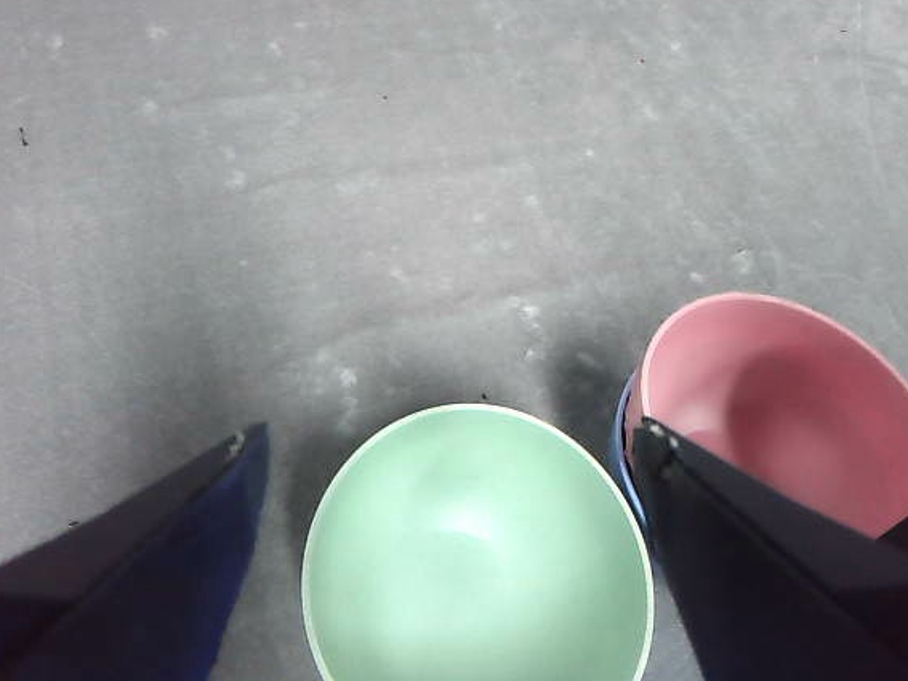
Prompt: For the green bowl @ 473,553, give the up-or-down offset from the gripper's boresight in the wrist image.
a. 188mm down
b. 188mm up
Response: a.

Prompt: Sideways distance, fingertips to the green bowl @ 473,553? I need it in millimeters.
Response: 11mm to the right

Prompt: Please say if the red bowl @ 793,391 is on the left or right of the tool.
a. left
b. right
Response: b.

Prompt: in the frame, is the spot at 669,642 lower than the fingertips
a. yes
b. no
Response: a.

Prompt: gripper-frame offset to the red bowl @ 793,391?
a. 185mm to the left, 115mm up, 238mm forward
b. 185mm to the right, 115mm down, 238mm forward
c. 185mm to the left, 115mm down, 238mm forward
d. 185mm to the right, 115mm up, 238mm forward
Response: b.

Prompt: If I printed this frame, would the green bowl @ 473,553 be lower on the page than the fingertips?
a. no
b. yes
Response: b.

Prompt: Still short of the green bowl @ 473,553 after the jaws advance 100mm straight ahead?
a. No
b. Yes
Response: b.

